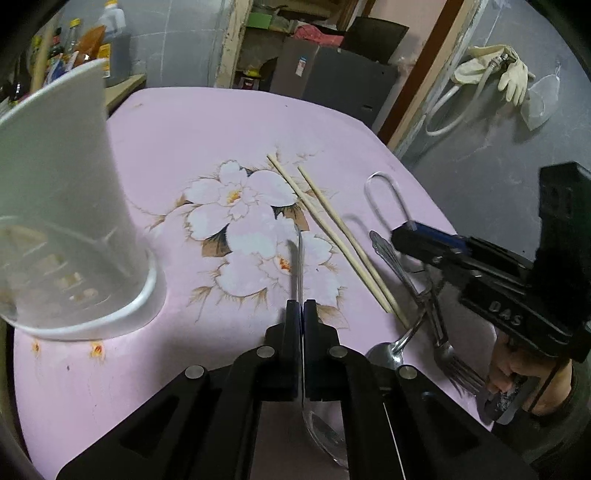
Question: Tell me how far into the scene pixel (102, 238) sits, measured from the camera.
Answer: 2.4 inches.

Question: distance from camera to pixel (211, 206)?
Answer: 6.7 inches.

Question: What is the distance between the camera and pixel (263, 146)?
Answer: 9.3 inches.

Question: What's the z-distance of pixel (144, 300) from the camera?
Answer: 3.9 inches.

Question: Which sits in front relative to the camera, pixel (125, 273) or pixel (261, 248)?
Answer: Pixel (125, 273).

